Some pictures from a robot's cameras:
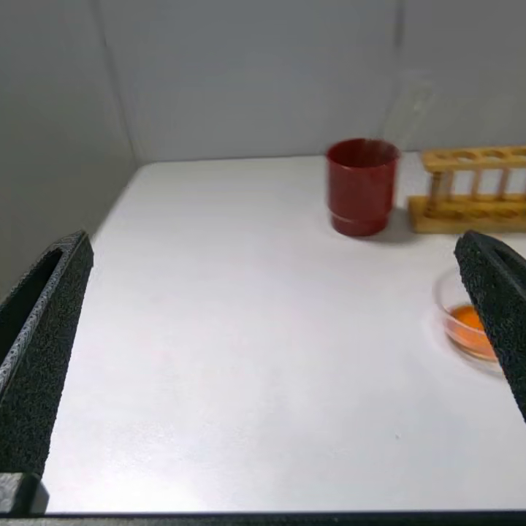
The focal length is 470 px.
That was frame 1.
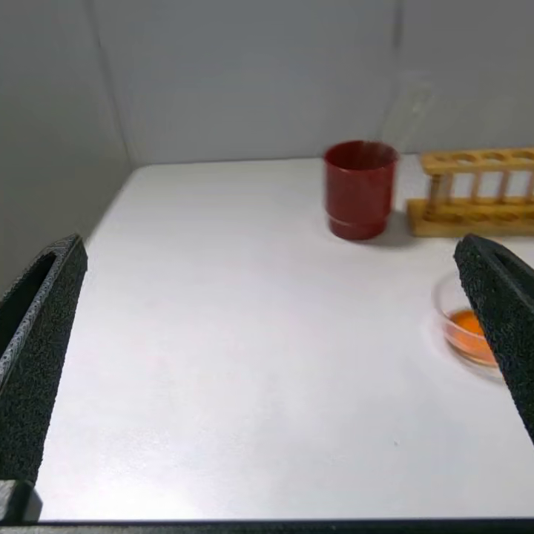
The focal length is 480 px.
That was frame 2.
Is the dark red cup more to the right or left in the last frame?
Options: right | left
right
